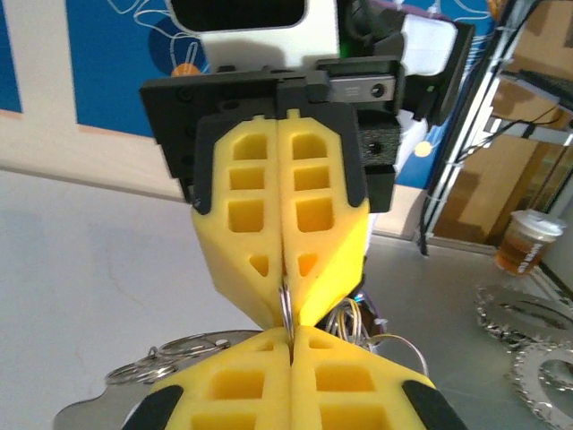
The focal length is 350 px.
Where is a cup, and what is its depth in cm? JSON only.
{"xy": [532, 230], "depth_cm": 71.5}
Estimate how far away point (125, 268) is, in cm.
57.0
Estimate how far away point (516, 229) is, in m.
0.747
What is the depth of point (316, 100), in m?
0.118
